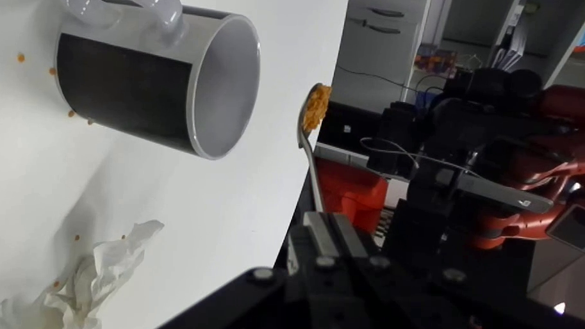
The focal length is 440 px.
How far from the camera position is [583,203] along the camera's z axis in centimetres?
182.4

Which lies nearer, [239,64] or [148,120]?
[148,120]

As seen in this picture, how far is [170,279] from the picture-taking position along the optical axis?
18.63 inches

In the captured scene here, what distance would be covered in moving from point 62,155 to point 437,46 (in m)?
2.82

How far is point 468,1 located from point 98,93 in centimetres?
274.2

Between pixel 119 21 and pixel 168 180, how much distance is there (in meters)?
0.20

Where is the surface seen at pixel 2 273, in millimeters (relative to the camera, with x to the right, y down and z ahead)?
(-182, 68, 253)

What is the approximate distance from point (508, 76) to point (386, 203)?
2852 millimetres

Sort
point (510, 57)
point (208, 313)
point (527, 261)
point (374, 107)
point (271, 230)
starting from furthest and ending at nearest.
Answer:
point (527, 261), point (510, 57), point (374, 107), point (271, 230), point (208, 313)

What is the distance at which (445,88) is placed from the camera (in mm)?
1889

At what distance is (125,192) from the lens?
35.4cm

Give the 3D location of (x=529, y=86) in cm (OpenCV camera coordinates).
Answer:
(84.8, -27.8, 172.3)

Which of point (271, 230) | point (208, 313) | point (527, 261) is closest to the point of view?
point (208, 313)

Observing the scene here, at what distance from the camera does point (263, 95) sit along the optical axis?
1.929 ft

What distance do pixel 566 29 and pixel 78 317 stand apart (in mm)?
2833

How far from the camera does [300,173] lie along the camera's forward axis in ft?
2.94

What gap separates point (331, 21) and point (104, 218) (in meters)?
0.59

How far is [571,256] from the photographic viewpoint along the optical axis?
13.465ft

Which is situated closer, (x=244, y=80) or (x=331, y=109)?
(x=244, y=80)

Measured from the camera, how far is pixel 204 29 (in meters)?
0.23

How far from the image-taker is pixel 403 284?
11.8 cm

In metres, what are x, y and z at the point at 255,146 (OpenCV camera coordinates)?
(-0.052, -0.025, 0.613)

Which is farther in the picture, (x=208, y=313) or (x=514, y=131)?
(x=514, y=131)
